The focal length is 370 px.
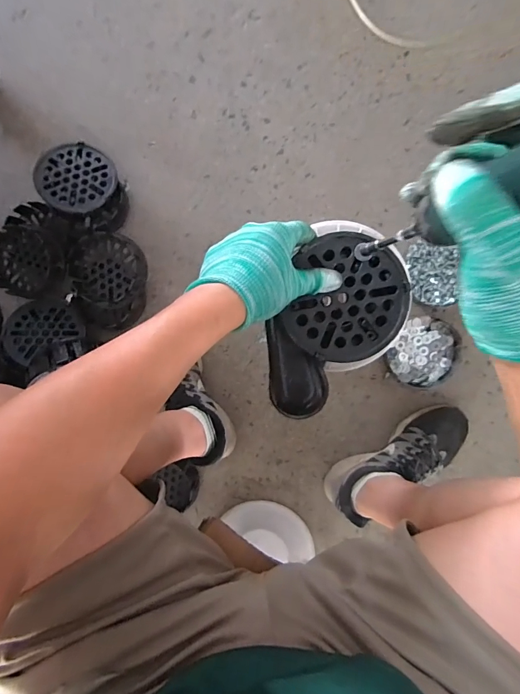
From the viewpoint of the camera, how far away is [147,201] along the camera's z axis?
69.2 cm

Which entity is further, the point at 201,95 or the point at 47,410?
the point at 201,95

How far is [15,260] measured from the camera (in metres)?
0.68

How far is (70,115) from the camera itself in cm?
67.8

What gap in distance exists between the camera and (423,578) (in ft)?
1.16

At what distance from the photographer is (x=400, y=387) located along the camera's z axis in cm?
69.6

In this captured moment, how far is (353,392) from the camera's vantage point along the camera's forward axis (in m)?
0.71

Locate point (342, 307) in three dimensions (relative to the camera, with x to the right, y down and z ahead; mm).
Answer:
(89, -43, 392)

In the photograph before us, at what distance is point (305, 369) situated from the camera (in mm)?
444

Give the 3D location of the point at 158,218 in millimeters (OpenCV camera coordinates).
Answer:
(-192, -243, 690)

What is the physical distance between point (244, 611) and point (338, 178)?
0.67 m

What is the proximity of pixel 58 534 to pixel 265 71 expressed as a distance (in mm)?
748

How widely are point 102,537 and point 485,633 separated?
0.33m

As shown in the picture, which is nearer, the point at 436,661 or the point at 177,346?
the point at 177,346

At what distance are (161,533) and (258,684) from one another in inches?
6.26

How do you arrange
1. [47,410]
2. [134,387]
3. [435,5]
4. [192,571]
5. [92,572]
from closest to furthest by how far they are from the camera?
[47,410] < [134,387] < [92,572] < [192,571] < [435,5]

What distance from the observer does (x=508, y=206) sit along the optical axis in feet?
0.60

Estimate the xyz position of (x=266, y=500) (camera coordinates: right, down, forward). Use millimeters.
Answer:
(13, 313, 745)

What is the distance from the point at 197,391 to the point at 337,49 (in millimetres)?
645

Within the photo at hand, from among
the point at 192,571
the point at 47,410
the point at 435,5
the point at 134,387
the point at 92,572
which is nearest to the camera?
the point at 47,410

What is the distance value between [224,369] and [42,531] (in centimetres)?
51.0

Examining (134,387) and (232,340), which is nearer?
(134,387)

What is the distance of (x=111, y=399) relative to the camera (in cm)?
24.3
